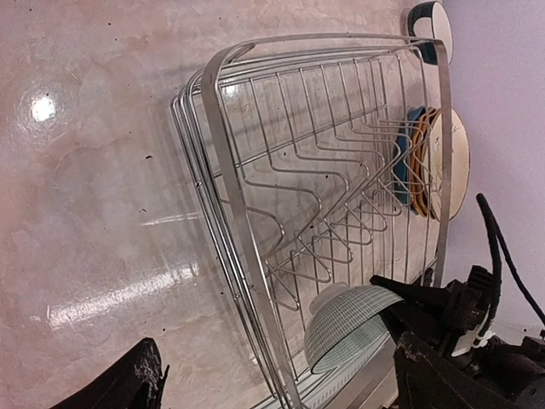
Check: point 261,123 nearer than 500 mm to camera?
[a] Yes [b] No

a

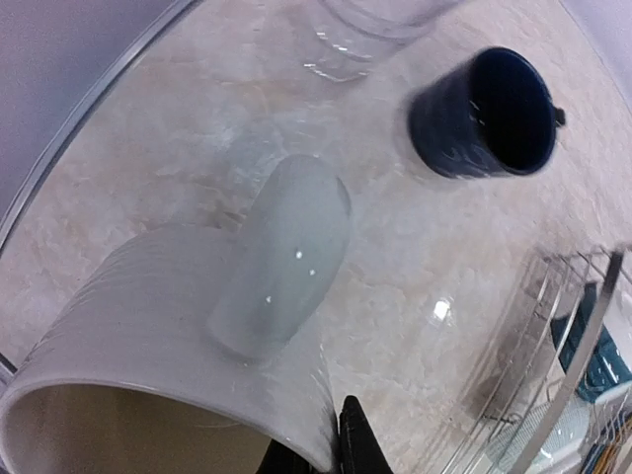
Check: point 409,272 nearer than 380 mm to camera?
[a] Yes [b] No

a

